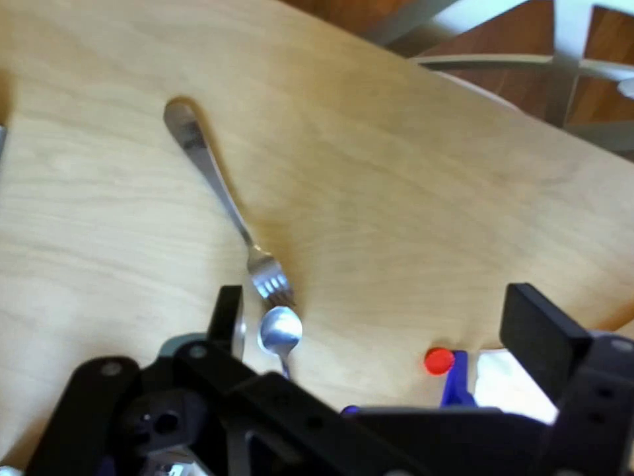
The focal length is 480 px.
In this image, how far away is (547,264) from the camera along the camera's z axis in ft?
1.668

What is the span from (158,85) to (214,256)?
149mm

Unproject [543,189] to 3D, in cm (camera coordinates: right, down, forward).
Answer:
(21.6, -4.6, 47.9)

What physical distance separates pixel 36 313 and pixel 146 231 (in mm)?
121

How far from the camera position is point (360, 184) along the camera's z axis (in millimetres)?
433

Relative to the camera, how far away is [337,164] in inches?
16.62

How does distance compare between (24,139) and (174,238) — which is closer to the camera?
(24,139)

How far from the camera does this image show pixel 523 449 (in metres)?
0.089

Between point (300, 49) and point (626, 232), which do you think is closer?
point (300, 49)

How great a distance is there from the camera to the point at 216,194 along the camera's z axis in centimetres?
40.5

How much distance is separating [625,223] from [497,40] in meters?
0.843

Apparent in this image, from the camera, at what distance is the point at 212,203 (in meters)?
0.407

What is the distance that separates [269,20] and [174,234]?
0.188 metres

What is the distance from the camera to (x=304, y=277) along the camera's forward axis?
451mm

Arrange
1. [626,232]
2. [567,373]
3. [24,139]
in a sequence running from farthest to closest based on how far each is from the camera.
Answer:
[626,232] → [24,139] → [567,373]

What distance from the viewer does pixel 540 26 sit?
1221mm

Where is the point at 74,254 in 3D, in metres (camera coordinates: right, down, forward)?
(-0.202, 0.014, 0.392)

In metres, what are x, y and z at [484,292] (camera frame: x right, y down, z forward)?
(0.168, 0.055, 0.502)

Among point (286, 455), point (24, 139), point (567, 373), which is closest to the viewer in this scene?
point (286, 455)

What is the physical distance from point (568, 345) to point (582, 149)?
407 mm

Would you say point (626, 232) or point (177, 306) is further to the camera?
point (626, 232)

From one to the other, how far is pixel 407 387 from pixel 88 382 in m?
0.464

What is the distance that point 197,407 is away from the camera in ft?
0.367
